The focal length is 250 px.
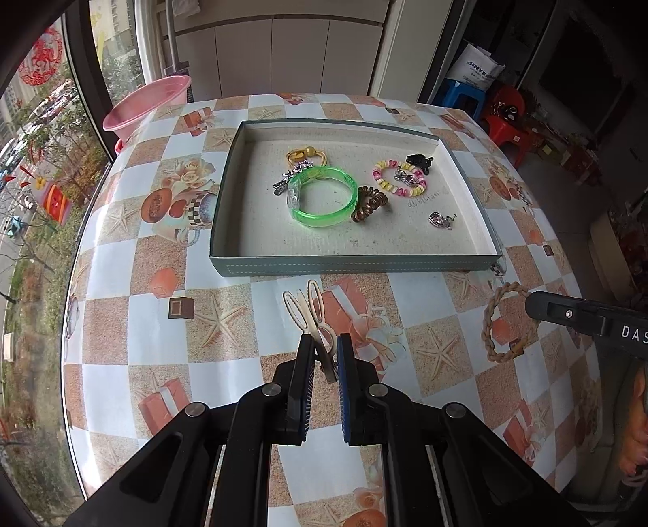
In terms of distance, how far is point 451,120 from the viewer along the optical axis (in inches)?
16.44

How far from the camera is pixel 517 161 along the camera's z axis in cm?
135.4

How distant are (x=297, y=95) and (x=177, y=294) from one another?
0.418 metres

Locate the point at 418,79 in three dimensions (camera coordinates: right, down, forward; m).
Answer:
(0.524, -1.124, 1.021)

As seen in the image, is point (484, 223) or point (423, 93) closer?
point (484, 223)

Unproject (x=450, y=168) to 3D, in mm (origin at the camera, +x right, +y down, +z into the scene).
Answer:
(176, -156, 301)

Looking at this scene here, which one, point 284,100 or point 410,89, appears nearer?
point 284,100

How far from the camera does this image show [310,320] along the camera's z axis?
0.454ft

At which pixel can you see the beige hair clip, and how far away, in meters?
(310, 314), 0.140 meters

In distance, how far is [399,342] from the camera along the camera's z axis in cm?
21.0

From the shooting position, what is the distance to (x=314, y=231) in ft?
0.798

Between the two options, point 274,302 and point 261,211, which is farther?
point 261,211

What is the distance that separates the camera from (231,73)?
3.106 feet

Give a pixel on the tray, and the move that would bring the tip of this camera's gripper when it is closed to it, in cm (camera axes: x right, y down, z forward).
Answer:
(357, 265), offset (2.6, -4.5, 8.2)

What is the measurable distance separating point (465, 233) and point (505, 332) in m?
0.129

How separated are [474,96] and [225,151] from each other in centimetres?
169.9

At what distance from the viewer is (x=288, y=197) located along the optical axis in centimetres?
24.1

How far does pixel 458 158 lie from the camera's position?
35.1 centimetres

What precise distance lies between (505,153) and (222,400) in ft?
7.589
